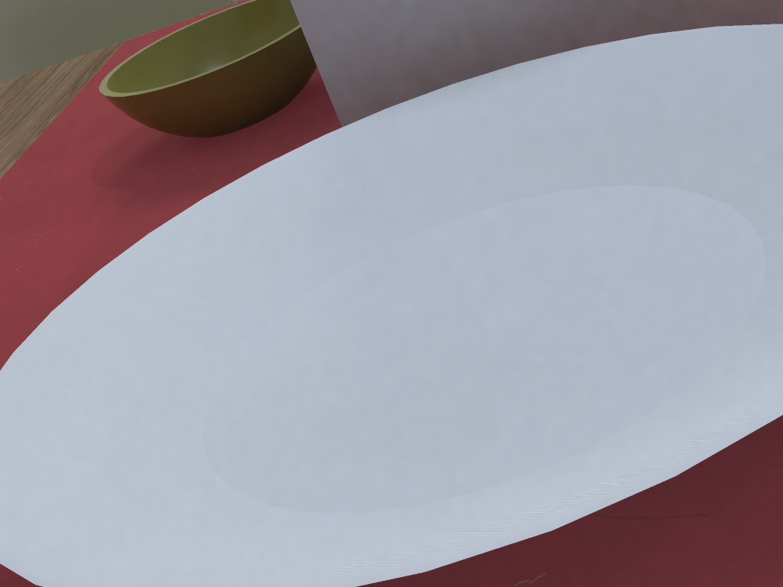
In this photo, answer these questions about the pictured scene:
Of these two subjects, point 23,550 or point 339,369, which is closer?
point 23,550

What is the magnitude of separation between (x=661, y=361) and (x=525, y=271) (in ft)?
0.202

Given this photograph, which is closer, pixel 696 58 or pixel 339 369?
pixel 339 369

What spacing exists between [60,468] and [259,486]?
0.145 ft

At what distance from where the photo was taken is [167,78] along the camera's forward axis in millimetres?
570

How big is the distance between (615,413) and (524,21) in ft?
0.616

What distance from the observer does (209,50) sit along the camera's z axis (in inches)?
22.74

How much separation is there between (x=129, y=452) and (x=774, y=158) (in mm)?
154

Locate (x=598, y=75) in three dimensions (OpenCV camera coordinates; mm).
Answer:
(54, -57, 384)

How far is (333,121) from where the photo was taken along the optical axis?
499 mm

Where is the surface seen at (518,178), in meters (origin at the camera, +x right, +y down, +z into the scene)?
(0.032, -0.029, 0.376)

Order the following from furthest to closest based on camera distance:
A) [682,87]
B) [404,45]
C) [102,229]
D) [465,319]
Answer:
[102,229] → [404,45] → [682,87] → [465,319]

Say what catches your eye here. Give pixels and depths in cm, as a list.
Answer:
- plate (418, 332): 32.5 cm

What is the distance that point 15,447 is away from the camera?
310 millimetres

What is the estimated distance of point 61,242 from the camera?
1.612ft

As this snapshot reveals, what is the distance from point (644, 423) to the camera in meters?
0.258

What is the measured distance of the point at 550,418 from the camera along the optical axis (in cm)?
27.4

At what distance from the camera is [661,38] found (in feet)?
1.242
